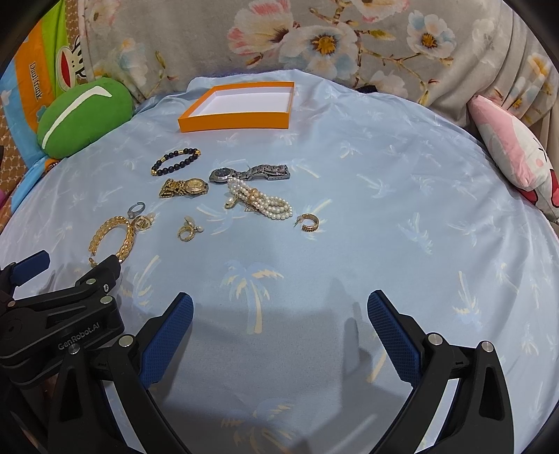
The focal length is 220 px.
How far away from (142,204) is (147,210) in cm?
1.7

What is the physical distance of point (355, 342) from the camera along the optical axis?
0.379 feet

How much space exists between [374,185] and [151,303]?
0.806 ft

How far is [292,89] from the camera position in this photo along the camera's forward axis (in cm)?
43.8

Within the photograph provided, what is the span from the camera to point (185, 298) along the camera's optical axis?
103mm

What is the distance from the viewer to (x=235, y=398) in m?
0.092

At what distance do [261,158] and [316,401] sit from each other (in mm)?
261

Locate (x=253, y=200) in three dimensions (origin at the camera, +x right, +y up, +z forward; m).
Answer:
(-0.024, 0.031, 0.192)

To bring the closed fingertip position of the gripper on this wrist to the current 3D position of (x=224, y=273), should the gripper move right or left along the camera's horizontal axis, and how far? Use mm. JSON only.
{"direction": "left", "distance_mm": 41}

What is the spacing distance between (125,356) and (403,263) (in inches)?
7.35

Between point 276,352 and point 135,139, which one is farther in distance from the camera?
point 135,139

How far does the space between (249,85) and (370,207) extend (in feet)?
1.469

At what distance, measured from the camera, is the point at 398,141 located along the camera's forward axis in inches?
13.32

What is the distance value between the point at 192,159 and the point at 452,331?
0.336m

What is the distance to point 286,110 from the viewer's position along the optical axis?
38.7cm

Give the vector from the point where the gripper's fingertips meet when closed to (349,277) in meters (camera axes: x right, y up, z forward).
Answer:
(0.048, 0.006, 0.019)

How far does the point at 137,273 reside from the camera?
14.4 centimetres

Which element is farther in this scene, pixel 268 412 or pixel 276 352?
pixel 276 352

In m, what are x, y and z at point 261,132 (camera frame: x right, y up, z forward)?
(-0.032, 0.169, 0.328)

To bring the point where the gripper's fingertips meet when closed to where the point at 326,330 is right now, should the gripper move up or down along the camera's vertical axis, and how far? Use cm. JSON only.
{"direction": "down", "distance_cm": 2.2}

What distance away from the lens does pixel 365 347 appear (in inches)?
4.44

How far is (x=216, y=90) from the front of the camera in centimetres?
44.8

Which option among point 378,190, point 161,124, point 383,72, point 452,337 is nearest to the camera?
point 452,337

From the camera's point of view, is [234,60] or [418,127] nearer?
[418,127]

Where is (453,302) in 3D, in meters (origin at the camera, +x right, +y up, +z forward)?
(0.140, -0.054, 0.127)

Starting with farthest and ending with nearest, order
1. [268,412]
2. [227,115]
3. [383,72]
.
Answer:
[383,72] > [227,115] > [268,412]

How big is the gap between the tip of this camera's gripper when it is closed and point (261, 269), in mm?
30
